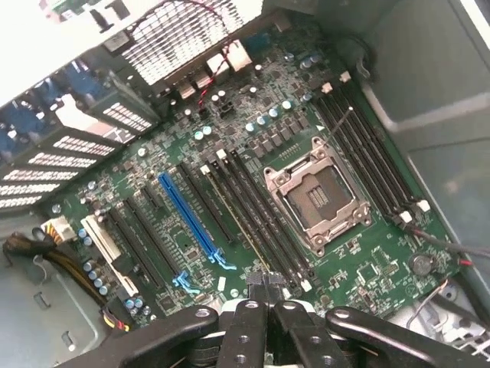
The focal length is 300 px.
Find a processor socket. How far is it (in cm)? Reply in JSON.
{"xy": [315, 191], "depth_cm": 29.8}
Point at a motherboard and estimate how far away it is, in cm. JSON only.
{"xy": [276, 172], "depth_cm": 29.5}
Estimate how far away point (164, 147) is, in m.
0.30
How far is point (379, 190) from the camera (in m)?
0.30
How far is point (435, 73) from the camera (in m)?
0.21
